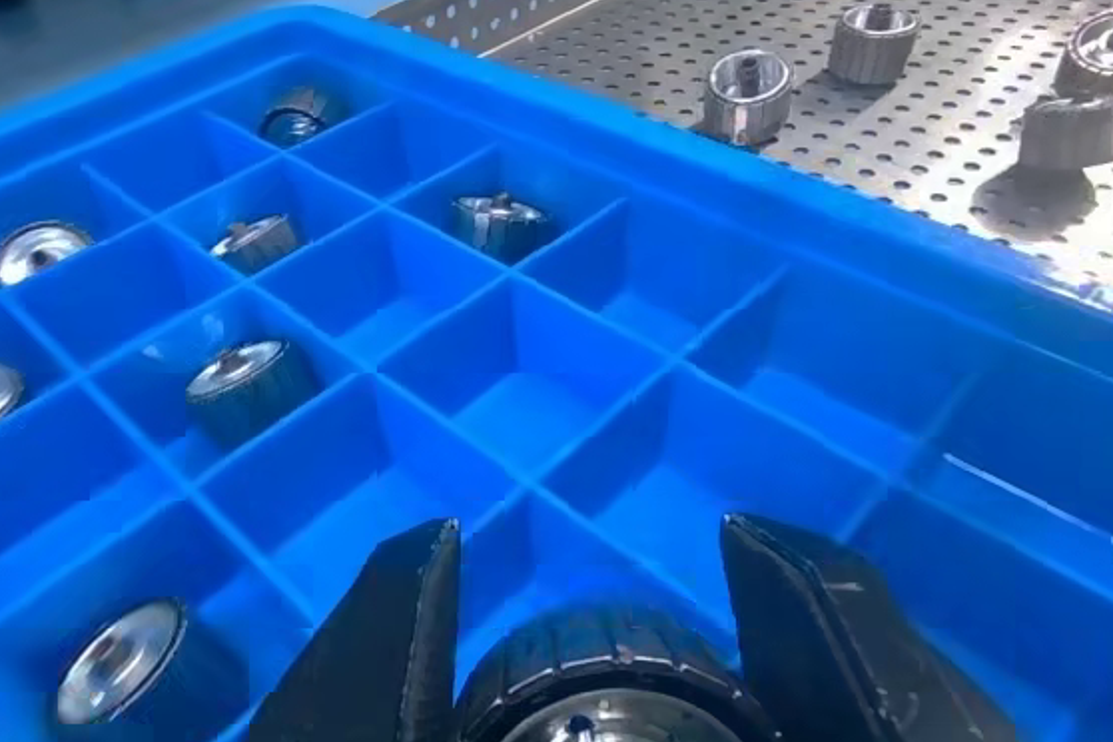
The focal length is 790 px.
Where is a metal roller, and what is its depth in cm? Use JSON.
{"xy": [874, 38], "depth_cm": 37.5}
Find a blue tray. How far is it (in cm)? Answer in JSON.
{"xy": [737, 334], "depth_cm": 21.0}
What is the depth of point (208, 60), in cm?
29.1
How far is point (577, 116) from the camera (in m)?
0.243
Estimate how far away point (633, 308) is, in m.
0.255
